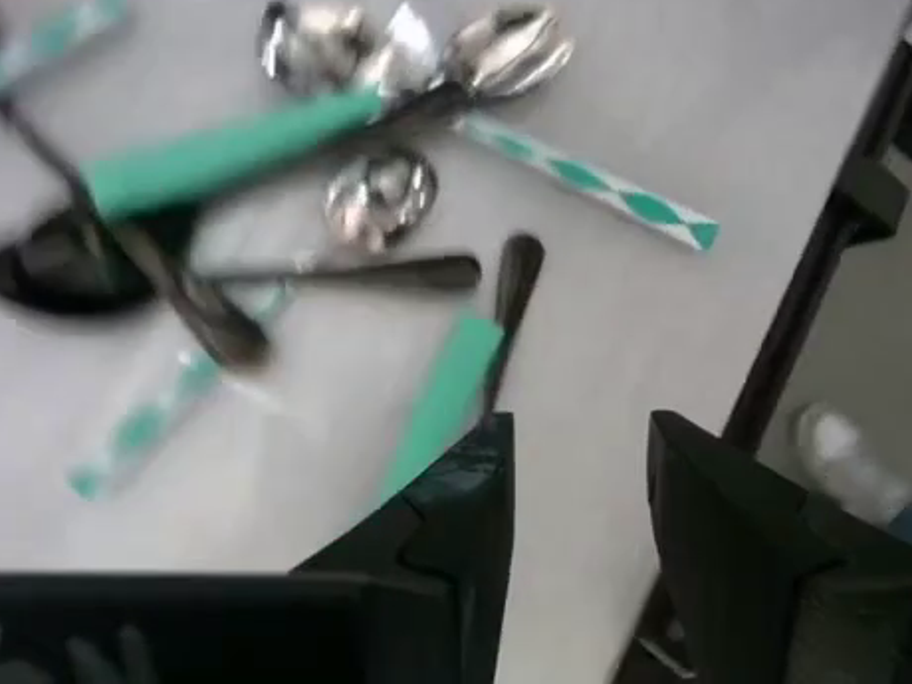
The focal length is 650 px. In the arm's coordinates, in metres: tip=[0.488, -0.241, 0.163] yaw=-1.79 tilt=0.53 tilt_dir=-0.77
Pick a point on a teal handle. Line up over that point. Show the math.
Teal handle: pixel (443, 399)
Spot straight below the gripper: (429, 419)
Error right in the image ≈ 0.005 m
Error up in the image ≈ 0.007 m
Image right, in the arm's axes = (cos(yaw), sin(yaw)) = (cos(-1.79), sin(-1.79)) = (-0.217, -0.976)
Image up, in the arm's axes = (-sin(yaw), cos(yaw)) = (0.976, -0.217)
Move = error right × image right + error up × image up = 0.005 × (-0.217, -0.976) + 0.007 × (0.976, -0.217) = (0.006, -0.006) m
Goal = tip + move = (0.488, -0.241) + (0.006, -0.006) = (0.494, -0.247) m
Length of the move = √(0.006² + (-0.006)²) = 0.008 m
Lined up to begin with (within 0.02 m)? 0.008 < 0.02, so yes
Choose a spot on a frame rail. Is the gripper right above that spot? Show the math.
Frame rail: pixel (825, 268)
Spot straight below the gripper: (429, 419)
Error right in the image ≈ 0.190 m
Error up in the image ≈ 0.068 m
Image right, in the arm's axes = (cos(yaw), sin(yaw)) = (cos(-1.79), sin(-1.79)) = (-0.217, -0.976)
Image up, in the arm's axes = (-sin(yaw), cos(yaw)) = (0.976, -0.217)
Move = error right × image right + error up × image up = 0.190 × (-0.217, -0.976) + 0.068 × (0.976, -0.217) = (0.025, -0.200) m
Goal = tip + move = (0.488, -0.241) + (0.025, -0.200) = (0.513, -0.441) m
Length of the move = √(0.025² + (-0.200)²) = 0.202 m
Lined up (within 0.02 m)? 0.202 ≥ 0.02, so no
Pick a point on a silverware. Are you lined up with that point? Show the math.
Silverware: pixel (381, 199)
Spot straight below the gripper: (429, 419)
Error right in the image ≈ -0.019 m
Error up in the image ≈ 0.087 m
Image right, in the arm's axes = (cos(yaw), sin(yaw)) = (cos(-1.79), sin(-1.79)) = (-0.217, -0.976)
Image up, in the arm's axes = (-sin(yaw), cos(yaw)) = (0.976, -0.217)
Move = error right × image right + error up × image up = -0.019 × (-0.217, -0.976) + 0.087 × (0.976, -0.217) = (0.089, 0.000) m
Goal = tip + move = (0.488, -0.241) + (0.089, 0.000) = (0.577, -0.241) m
Length of the move = √(0.089² + 0.000²) = 0.089 m
Lined up (within 0.02 m)? 0.089 ≥ 0.02, so no
